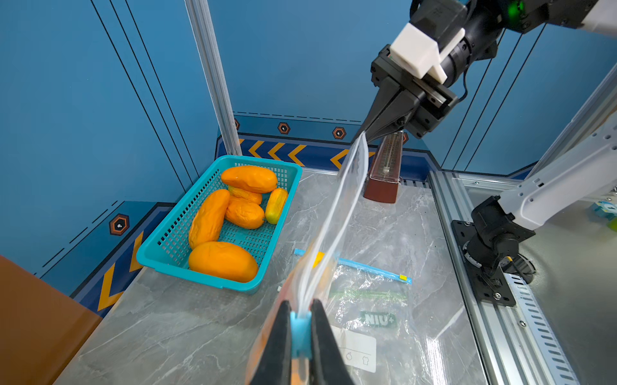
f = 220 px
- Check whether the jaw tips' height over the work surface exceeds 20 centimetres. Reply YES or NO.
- YES
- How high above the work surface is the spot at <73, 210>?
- 19.1 centimetres
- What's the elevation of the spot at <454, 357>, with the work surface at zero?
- 0.0 centimetres
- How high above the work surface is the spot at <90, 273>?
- 7.6 centimetres
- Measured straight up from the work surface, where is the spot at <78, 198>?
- 20.3 centimetres
